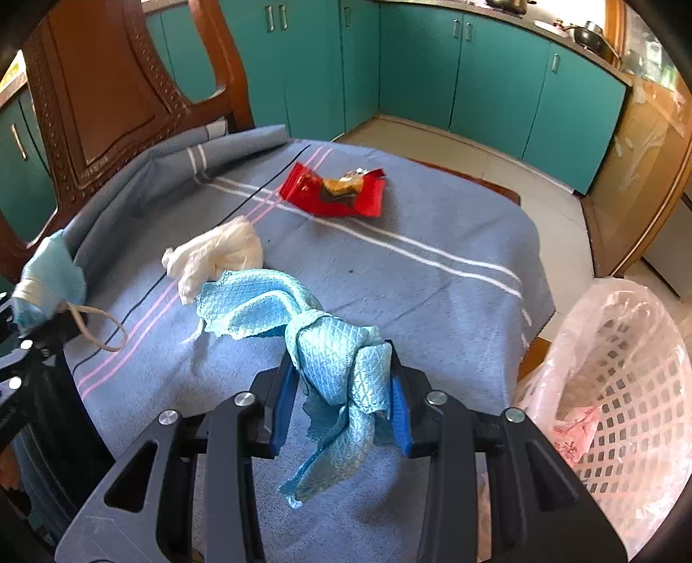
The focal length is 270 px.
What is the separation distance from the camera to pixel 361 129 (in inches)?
49.76

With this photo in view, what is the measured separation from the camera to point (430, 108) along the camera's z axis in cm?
114.8

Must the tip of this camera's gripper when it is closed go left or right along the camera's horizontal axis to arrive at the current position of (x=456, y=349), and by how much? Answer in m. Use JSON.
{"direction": "right", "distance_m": 0.069}

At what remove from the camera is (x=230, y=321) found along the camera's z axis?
0.126 meters

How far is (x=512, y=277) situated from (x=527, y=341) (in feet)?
0.205

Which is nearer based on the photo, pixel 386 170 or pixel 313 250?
pixel 313 250

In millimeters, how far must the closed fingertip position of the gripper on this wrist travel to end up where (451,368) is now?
66

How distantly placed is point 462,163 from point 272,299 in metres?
1.257

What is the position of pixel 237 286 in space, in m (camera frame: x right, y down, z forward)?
(-0.058, 0.003, 0.139)

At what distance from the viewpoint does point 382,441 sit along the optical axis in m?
0.109

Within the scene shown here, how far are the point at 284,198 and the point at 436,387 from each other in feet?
0.576

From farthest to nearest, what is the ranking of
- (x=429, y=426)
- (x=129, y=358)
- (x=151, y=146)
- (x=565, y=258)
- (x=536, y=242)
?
1. (x=565, y=258)
2. (x=151, y=146)
3. (x=536, y=242)
4. (x=129, y=358)
5. (x=429, y=426)

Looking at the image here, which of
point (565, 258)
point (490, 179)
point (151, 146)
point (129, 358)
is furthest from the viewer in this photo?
point (490, 179)

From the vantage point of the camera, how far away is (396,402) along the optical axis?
7.9cm

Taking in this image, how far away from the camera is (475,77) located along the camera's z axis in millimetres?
873

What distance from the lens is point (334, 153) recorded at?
279mm

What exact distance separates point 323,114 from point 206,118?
2.759 feet

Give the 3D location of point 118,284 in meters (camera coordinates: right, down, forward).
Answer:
(-0.229, 0.003, 0.201)

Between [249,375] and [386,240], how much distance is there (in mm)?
142

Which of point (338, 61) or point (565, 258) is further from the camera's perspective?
point (338, 61)

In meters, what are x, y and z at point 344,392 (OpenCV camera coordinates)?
(0.001, 0.040, 0.089)

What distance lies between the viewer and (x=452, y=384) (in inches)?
5.34

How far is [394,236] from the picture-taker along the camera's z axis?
209 mm

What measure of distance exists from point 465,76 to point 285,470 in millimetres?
1484

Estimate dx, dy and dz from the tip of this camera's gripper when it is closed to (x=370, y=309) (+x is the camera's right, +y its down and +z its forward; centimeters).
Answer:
(1.8, -1.8, 4.3)

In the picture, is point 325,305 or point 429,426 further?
point 325,305

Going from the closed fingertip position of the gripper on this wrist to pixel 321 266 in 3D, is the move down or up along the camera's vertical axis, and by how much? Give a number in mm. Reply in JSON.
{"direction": "up", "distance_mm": 48}
